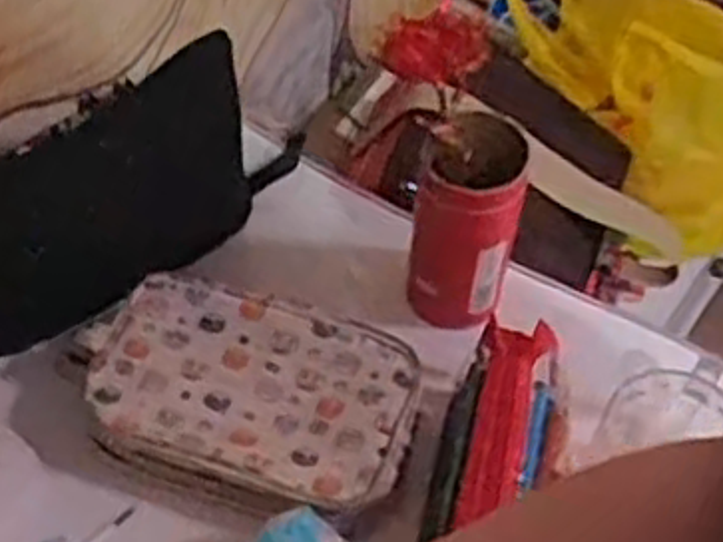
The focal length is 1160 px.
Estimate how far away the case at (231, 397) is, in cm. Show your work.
Opposite edges: (78, 339), (411, 447)
Physical span ≈ 22.7 cm
Span in the image = sqrt((411 - 78)^2 + (447 - 339)^2) = 350 px
Depth = focal length * physical span / span in the image = 1160 * 22.7 / 350 = 75.2 cm
